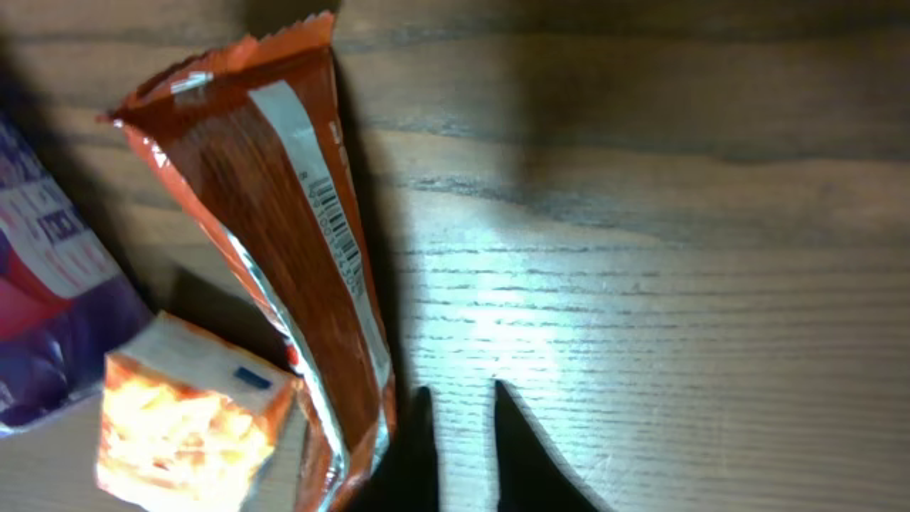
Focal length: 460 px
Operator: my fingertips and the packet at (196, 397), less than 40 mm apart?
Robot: no
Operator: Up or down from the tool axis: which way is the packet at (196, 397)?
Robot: down
